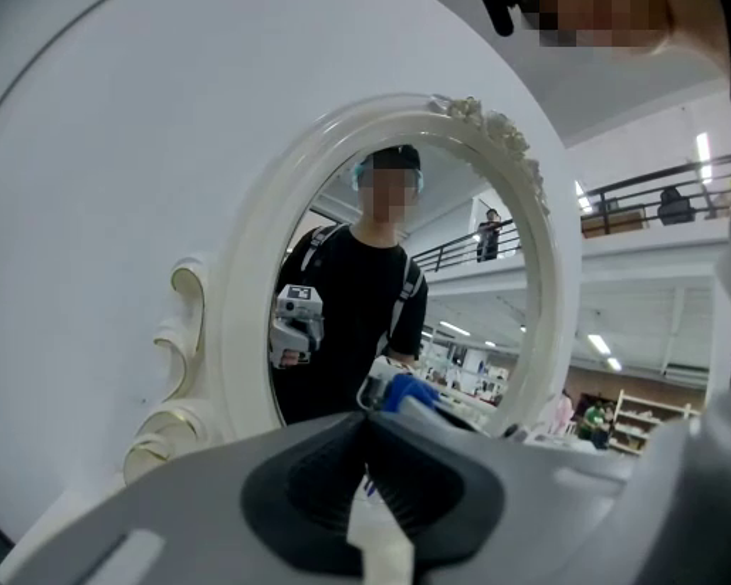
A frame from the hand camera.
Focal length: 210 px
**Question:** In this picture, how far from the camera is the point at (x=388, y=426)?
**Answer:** 85 mm

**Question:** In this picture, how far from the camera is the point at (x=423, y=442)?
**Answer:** 69 mm

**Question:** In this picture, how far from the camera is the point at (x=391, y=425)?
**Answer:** 86 mm

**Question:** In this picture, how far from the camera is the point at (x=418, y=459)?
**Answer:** 65 mm

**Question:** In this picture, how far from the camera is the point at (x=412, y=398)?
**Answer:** 205 mm

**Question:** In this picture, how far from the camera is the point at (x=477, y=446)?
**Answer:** 61 mm

